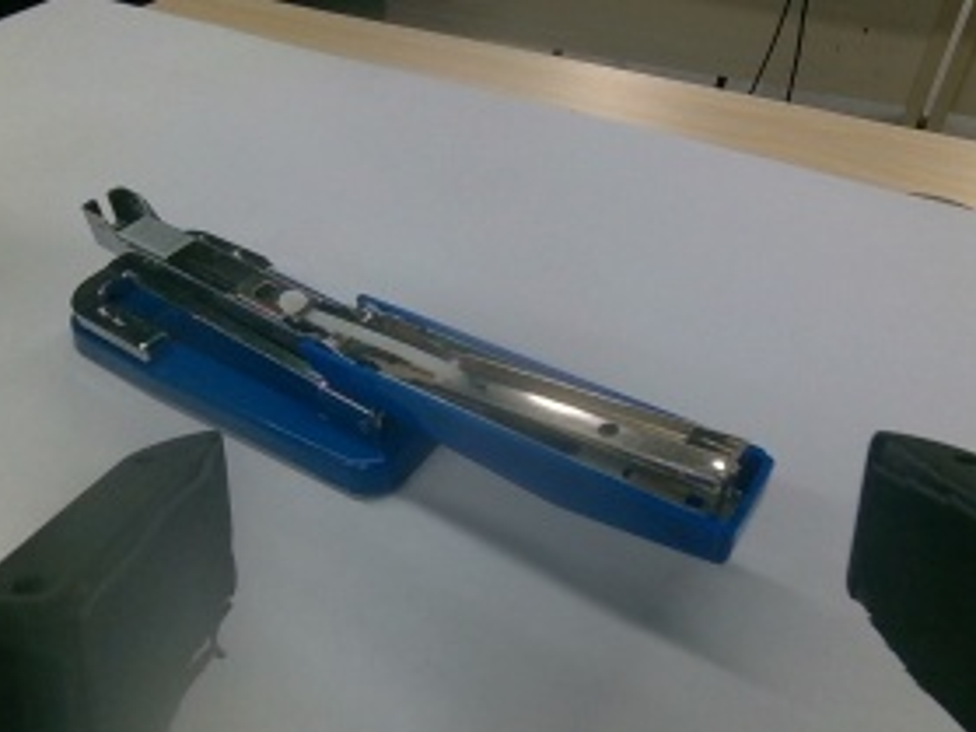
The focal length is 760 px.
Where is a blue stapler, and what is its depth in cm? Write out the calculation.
Location: (344, 383)
Opposite edges: (364, 494), (433, 322)
Size in pixels = √((433 - 364)² + (494 - 322)²) = 185 px
Physical size ≈ 4.7 cm
Distance from the camera = focal length × physical size / size in pixels = 760 × 4.7 / 185 = 19.3 cm
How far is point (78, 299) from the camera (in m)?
0.237
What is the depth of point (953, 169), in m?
0.331
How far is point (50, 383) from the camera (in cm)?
23.5
